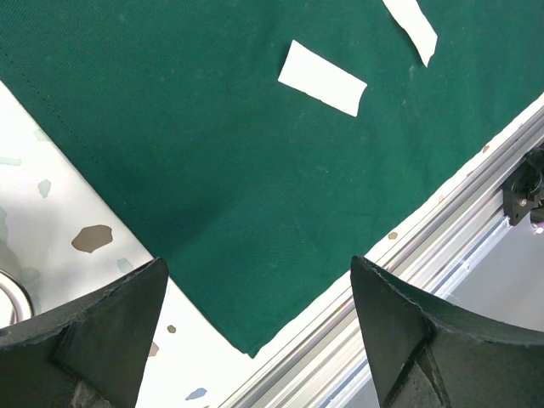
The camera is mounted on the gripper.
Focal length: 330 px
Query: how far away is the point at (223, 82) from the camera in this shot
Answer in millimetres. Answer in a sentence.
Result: The point at (223, 82) sits 179 mm from the camera.
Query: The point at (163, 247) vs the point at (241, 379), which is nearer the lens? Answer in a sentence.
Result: Out of the point at (163, 247) and the point at (241, 379), closest to the camera is the point at (163, 247).
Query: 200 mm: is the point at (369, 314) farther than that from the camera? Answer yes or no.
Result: no
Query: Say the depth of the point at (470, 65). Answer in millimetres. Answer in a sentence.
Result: The camera sees the point at (470, 65) at a depth of 285 mm.
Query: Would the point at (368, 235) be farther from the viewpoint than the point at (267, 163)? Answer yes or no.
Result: yes
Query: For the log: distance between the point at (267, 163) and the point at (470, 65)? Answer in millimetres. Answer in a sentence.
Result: Measured in 3D, the distance from the point at (267, 163) to the point at (470, 65) is 213 mm.
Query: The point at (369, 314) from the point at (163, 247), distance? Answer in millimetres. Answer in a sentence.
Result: The estimated distance from the point at (163, 247) to the point at (369, 314) is 121 mm.
